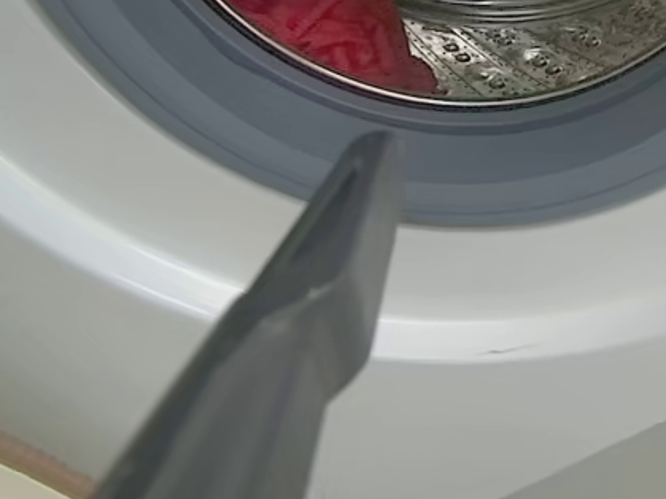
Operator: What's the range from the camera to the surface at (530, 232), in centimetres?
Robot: 37.9 cm
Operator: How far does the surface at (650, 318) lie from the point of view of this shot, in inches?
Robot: 15.1 in
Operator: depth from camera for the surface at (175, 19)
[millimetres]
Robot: 379 mm
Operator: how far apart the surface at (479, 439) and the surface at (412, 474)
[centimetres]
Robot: 5.8 cm
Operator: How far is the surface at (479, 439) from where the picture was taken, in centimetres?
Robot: 47.3 cm
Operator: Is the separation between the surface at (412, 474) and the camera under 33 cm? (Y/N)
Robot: N
